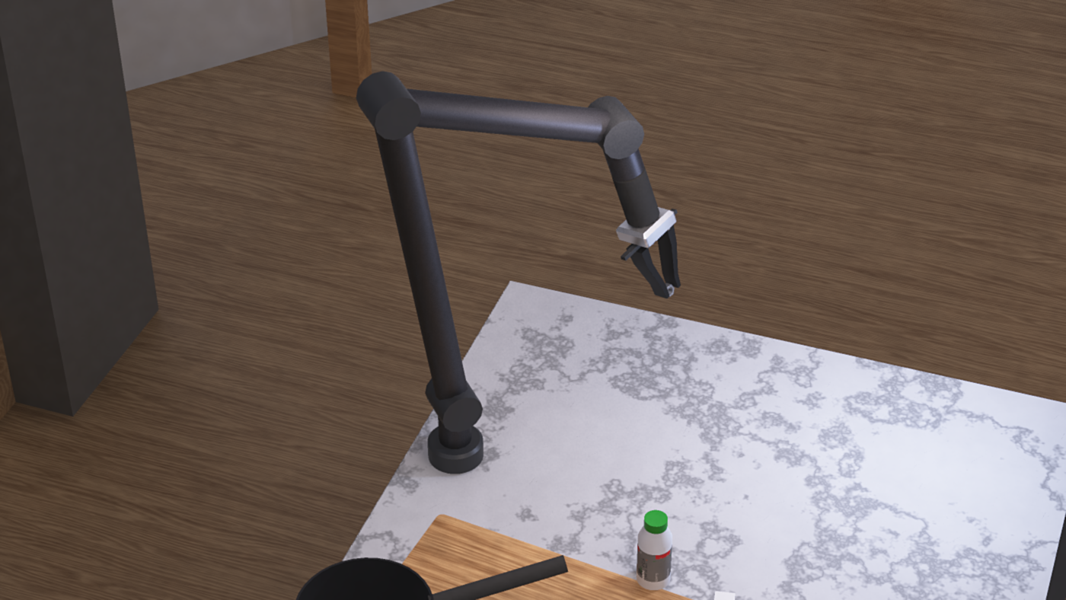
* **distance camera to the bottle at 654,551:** 2.6 meters
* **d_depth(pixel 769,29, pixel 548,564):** 2.6 meters
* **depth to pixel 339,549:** 3.7 meters
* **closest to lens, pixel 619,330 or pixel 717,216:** Pixel 619,330
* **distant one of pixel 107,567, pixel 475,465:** Pixel 107,567
